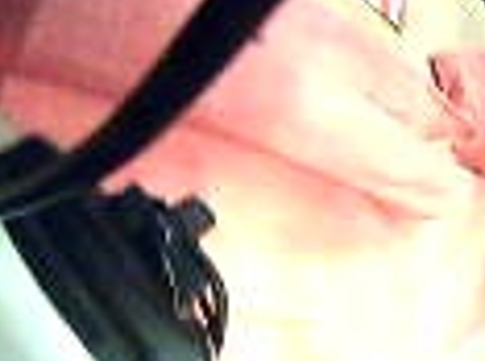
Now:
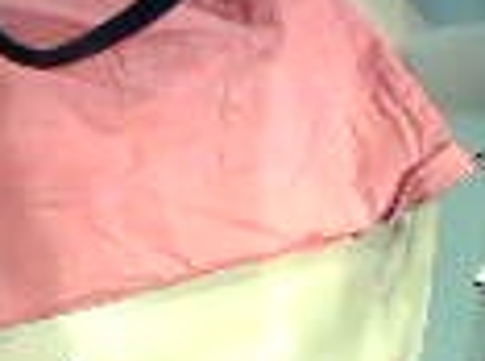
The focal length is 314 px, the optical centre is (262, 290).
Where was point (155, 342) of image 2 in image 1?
out of view
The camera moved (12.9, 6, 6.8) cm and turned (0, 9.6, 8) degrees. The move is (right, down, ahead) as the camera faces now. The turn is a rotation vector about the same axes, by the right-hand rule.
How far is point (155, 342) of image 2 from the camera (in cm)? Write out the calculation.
In image 1: out of view, so can't triangulate
Depth by eye ≈ 20.8 cm
